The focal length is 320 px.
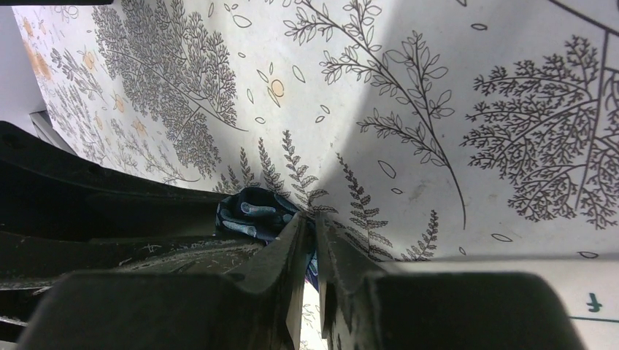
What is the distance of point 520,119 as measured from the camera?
8.5cm

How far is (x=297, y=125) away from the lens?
13.8 centimetres

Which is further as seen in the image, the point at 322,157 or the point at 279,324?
the point at 322,157

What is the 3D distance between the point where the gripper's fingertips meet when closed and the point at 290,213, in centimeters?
1.5

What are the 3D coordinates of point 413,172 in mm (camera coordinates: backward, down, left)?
(-112, -2, -36)

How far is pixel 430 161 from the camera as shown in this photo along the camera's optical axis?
107 millimetres

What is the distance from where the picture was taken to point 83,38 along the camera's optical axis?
24.4cm

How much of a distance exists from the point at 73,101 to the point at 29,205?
0.25m

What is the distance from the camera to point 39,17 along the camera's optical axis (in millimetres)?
286

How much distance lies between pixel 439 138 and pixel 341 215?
58 millimetres

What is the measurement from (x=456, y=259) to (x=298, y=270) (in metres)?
0.06

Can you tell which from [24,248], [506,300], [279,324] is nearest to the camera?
[506,300]

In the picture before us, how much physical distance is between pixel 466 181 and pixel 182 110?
0.540 feet

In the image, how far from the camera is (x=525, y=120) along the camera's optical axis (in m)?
0.09

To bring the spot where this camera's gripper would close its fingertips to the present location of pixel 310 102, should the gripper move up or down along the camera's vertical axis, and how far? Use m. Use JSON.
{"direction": "up", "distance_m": 0.049}

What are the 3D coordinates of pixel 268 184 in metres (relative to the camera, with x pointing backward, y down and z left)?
(-0.168, 0.003, 0.023)

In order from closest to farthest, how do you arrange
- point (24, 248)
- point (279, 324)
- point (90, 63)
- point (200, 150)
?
point (279, 324) < point (24, 248) < point (200, 150) < point (90, 63)

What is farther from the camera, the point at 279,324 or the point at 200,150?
the point at 200,150

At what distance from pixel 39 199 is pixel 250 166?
93 mm

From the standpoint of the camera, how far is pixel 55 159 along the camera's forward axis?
140 millimetres

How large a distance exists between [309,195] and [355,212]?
25 millimetres

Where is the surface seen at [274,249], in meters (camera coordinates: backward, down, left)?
(-0.097, 0.022, 0.012)

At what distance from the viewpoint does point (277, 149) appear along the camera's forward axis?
15.3 centimetres

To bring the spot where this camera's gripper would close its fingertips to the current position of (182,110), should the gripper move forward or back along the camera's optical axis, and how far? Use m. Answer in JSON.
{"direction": "forward", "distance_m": 0.045}

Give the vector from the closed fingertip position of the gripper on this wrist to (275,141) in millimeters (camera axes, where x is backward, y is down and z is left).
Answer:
(-2, -36, 17)

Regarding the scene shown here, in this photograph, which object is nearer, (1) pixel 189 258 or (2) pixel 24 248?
(2) pixel 24 248

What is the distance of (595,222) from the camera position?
8.4cm
